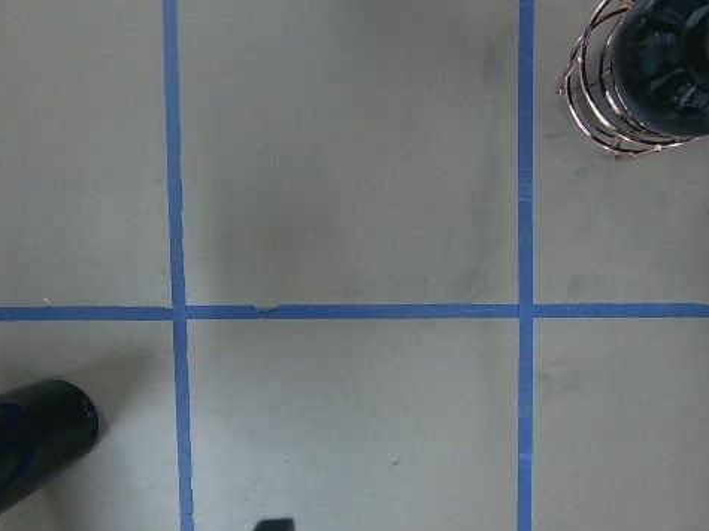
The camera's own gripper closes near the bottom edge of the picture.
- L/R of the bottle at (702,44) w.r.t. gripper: Right
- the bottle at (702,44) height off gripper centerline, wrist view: Up 137 mm
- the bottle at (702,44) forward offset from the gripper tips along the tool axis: 115 mm
